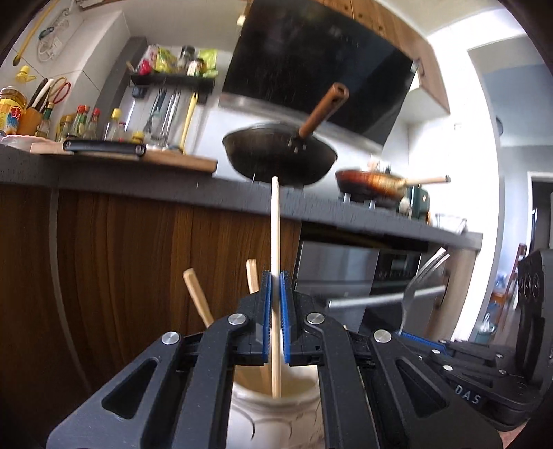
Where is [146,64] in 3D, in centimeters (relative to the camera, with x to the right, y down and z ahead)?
(-52.7, -66.8, 56.2)

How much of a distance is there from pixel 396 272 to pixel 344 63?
89.9 centimetres

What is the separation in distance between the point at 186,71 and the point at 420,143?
141.7 centimetres

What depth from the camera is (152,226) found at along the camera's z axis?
296 millimetres

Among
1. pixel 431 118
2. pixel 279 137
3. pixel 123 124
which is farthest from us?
pixel 431 118

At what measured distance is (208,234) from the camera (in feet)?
1.07

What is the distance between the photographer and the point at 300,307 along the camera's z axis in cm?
8.9

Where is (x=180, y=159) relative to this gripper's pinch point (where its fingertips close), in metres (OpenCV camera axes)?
(-0.121, -0.122, 0.118)

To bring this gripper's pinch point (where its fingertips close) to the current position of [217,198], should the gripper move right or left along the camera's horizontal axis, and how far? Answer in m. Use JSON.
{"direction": "left", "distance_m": 0.081}

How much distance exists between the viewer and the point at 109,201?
0.27 metres

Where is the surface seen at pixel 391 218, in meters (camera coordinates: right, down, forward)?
(0.253, -0.017, 0.408)

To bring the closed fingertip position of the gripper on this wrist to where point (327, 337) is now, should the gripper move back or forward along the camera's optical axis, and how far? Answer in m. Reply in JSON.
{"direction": "back", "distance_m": 0.063}

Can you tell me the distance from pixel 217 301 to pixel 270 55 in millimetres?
909

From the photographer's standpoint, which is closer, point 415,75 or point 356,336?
point 356,336

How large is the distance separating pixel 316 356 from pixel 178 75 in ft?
3.18

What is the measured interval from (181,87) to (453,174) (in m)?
1.46

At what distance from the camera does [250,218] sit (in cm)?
34.5

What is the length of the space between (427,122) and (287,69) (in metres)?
1.01

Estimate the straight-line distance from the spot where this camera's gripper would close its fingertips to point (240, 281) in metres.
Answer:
0.23

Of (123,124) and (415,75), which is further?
(415,75)

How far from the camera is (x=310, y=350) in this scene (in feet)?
0.22

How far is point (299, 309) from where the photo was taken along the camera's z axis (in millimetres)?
88

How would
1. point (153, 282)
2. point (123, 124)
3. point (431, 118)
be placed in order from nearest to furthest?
point (153, 282)
point (123, 124)
point (431, 118)

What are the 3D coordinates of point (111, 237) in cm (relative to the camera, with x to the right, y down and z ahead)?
(-26.7, 1.8, 27.4)

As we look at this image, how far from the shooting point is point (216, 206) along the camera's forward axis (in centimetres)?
30.2

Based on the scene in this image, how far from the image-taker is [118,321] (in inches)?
11.19

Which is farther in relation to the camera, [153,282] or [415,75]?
[415,75]
